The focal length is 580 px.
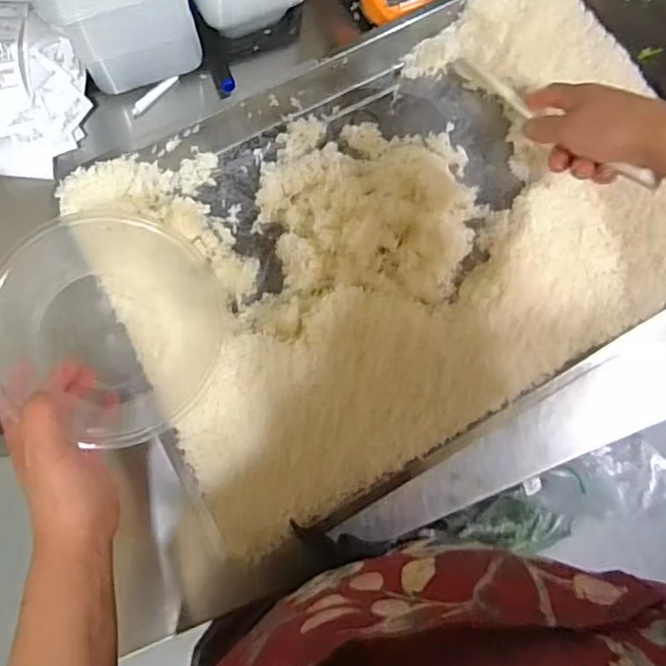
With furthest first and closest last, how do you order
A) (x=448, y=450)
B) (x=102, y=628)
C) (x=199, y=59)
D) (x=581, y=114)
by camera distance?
(x=199, y=59), (x=448, y=450), (x=581, y=114), (x=102, y=628)

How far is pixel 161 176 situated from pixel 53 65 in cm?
14.9

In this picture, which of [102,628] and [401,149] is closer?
[102,628]

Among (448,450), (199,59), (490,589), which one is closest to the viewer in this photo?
(490,589)

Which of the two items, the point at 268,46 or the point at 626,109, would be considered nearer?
the point at 626,109

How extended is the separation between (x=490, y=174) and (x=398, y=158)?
0.350ft

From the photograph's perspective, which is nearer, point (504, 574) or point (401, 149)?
point (504, 574)

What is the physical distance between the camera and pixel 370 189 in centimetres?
57.0

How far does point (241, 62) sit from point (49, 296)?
0.347 m

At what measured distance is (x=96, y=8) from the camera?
0.464 meters

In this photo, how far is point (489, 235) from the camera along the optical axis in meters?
0.592

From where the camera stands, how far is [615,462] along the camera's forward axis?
1.075 metres

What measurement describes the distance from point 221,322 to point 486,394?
0.240 metres

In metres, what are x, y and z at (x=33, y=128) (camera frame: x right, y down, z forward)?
(-0.300, -0.206, 0.544)

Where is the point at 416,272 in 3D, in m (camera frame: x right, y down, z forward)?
(0.079, -0.061, 0.567)

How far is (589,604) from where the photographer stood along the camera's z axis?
0.255 metres

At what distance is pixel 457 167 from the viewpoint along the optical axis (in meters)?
0.608

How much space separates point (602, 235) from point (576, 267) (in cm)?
4.3

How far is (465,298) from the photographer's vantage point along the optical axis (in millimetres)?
563

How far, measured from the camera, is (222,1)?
0.543m

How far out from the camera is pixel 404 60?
62.5cm

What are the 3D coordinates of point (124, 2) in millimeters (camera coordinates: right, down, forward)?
(-182, -290, 470)

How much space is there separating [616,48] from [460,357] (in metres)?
0.372
